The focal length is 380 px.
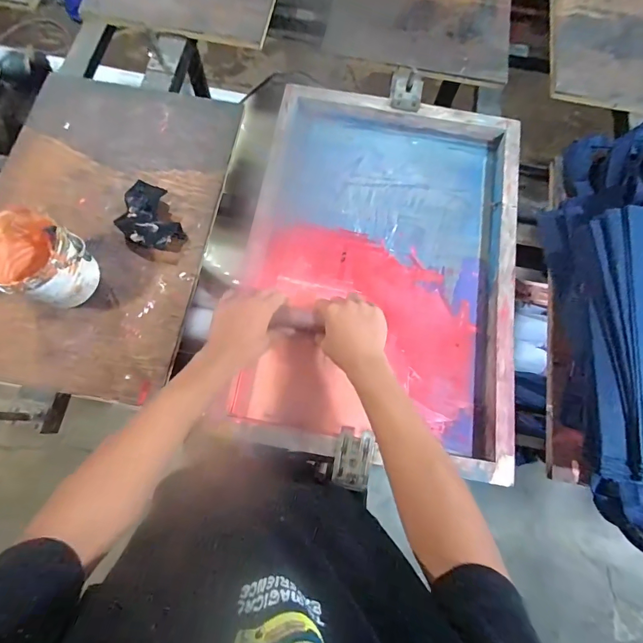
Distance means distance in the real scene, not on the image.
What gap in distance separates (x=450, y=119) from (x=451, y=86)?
85.9 centimetres

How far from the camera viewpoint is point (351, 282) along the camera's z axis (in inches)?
25.77

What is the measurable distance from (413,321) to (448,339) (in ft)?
0.212

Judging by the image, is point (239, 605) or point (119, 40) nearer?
point (239, 605)

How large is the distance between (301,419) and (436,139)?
59.8cm

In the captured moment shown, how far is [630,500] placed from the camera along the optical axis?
522 mm

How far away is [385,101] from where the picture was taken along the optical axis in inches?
29.03

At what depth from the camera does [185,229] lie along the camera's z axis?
2.188 ft

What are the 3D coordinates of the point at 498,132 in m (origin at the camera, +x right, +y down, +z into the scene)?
(0.348, -0.370, 0.737)

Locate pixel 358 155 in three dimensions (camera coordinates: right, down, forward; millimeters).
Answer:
(71, -315, 713)

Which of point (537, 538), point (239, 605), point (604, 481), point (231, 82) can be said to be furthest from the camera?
point (231, 82)

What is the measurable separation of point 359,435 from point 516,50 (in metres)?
0.994

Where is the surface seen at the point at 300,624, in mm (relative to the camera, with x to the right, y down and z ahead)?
(-15, 208, 258)

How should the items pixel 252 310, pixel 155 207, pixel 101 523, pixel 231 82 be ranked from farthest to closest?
pixel 231 82 > pixel 155 207 > pixel 252 310 > pixel 101 523

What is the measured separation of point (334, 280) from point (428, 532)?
410 mm

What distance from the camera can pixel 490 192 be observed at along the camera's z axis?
2.312 feet

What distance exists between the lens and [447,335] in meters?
0.630

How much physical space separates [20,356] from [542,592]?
2.080 metres

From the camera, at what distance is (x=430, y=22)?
0.854 meters

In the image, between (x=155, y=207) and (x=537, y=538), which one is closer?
(x=155, y=207)

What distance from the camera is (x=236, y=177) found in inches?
55.97

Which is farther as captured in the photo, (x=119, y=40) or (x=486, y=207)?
(x=119, y=40)

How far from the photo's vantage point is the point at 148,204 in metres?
0.637
